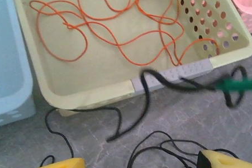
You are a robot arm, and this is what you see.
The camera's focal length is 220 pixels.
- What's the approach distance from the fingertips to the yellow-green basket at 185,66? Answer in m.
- 0.108 m
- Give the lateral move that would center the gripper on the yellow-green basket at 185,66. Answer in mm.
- 38 mm right
